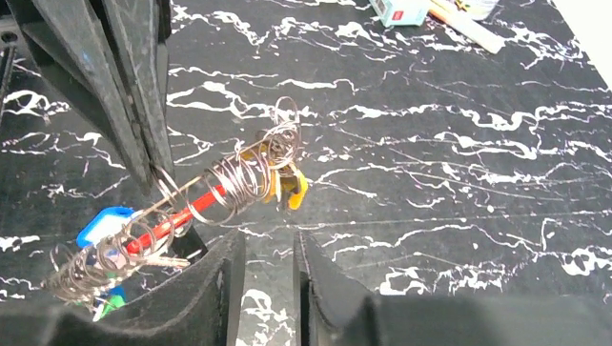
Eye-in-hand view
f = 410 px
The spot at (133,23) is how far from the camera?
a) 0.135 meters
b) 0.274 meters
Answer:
a
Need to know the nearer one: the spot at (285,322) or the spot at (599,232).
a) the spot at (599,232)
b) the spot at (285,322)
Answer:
b
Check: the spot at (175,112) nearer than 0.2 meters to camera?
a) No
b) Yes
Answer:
a
